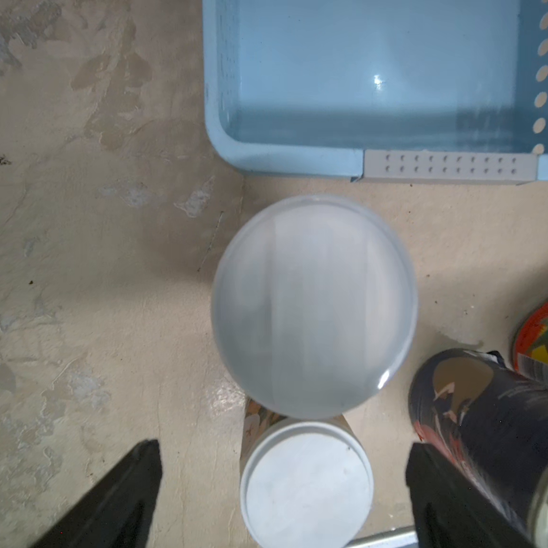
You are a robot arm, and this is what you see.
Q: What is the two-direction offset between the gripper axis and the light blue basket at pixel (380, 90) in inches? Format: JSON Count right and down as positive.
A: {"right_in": 2.3, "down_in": -3.8}
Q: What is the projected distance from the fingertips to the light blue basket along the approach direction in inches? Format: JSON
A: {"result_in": 7.1}
